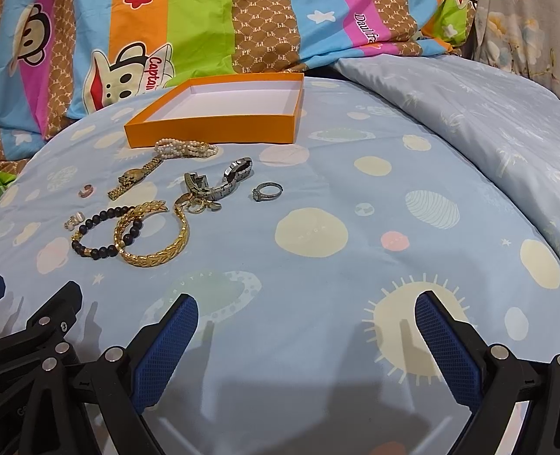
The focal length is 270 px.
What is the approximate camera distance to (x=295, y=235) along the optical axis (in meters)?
0.18

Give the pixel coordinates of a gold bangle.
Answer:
[153, 252]

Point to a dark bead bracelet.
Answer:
(101,234)

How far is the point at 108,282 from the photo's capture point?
6.15 inches

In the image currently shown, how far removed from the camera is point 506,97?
38.5 centimetres

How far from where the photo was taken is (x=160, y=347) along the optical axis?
8.0 cm

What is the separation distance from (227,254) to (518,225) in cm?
24.9

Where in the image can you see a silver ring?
(265, 192)

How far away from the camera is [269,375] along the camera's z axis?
0.385 ft

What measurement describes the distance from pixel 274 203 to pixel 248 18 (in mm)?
518

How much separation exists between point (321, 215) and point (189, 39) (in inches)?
19.88

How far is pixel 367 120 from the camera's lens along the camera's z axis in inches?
12.31

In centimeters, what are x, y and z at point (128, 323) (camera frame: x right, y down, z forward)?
(-9.2, 5.7, 13.6)

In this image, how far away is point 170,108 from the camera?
0.36m

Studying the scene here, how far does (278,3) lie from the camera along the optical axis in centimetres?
46.4

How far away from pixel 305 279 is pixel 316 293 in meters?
0.01

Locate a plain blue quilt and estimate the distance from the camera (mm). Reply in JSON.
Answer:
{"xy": [523, 138], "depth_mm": 241}

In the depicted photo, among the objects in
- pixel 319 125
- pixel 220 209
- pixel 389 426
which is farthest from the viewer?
pixel 319 125

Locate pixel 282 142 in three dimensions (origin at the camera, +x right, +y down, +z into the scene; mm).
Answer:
(2, -87, 269)

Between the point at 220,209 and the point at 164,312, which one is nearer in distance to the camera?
the point at 164,312

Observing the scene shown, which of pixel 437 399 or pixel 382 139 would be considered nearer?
pixel 437 399

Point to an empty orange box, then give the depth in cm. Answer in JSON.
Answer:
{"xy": [219, 121], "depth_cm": 25.5}
